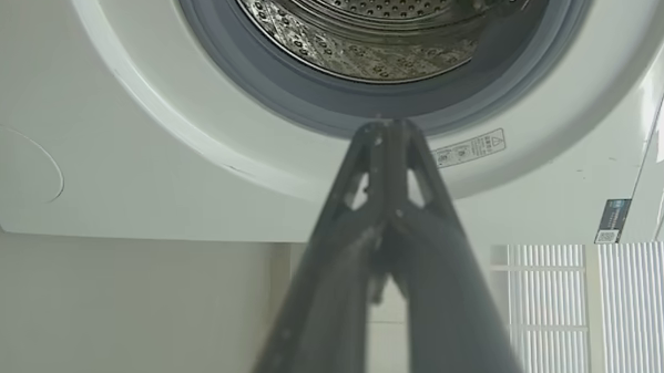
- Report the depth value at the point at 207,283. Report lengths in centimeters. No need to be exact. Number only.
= 139
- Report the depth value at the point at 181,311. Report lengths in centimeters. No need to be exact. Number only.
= 126
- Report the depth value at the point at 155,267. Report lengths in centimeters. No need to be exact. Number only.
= 115
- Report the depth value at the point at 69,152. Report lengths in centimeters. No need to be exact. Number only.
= 60
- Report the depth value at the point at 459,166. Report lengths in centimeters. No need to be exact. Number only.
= 55
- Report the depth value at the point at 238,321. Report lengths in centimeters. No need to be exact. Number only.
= 159
